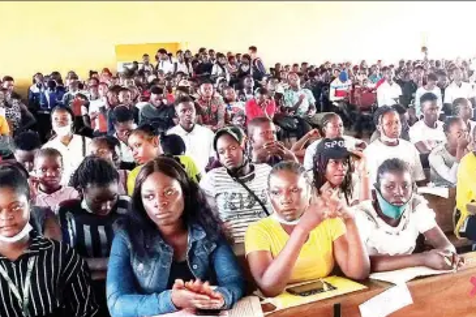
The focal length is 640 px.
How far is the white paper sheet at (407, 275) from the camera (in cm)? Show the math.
Endpoints: (378, 280), (453, 269)
Physical size ≈ 23.1 cm
Apparent size = sqrt((453 - 378)^2 + (280 - 269)^2) = 76 px
Depth = focal length * physical size / apparent size = 640 * 23.1 / 76 = 194.5 cm
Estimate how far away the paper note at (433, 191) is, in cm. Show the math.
Endpoints: (417, 187), (449, 193)
Physical size ≈ 11.0 cm
Apparent size = sqrt((449 - 417)^2 + (193 - 187)^2) = 33 px
Depth = focal length * physical size / apparent size = 640 * 11.0 / 33 = 213.3 cm
